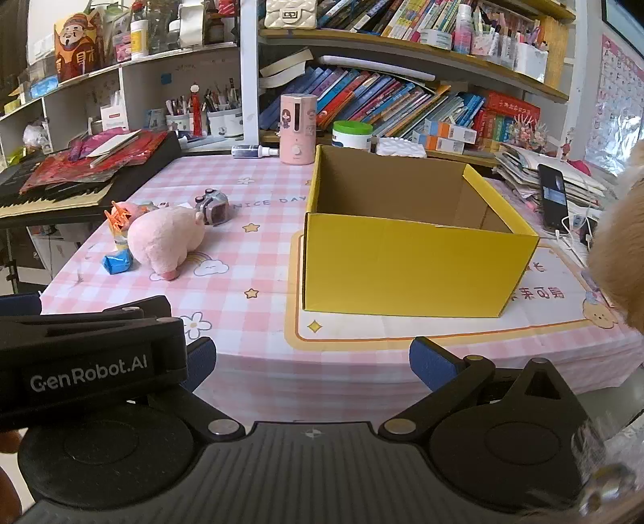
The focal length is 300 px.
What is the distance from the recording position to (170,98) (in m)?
0.861

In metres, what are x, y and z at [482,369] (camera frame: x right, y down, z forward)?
(0.051, 0.030, 0.075)

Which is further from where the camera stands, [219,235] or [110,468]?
[219,235]

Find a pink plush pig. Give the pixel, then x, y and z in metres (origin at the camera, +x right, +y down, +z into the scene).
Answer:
[164, 242], at (-0.170, -0.029, 0.320)

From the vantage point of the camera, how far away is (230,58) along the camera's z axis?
0.792 metres

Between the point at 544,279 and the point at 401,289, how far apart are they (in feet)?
0.966

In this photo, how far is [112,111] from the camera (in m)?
0.711

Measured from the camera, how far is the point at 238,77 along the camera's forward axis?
2.688 feet

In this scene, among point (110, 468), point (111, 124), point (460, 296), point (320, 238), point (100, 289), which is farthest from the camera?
point (111, 124)

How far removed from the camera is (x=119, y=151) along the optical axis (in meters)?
0.594

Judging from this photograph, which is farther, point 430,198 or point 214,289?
point 430,198

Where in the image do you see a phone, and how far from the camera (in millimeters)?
[554, 194], 486 millimeters

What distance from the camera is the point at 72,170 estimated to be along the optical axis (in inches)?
20.99

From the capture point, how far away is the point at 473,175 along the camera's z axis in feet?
1.240

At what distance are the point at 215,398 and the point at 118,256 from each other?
0.733ft

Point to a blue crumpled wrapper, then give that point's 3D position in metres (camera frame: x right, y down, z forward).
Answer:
(116, 261), at (-0.257, -0.008, 0.340)

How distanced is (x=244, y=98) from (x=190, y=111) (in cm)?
31.5

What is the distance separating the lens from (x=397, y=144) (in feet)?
2.162

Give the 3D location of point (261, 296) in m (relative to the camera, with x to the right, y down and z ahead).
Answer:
(-0.055, 0.031, 0.331)

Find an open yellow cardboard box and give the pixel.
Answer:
(411,269)

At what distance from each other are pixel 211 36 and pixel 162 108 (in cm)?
38.0
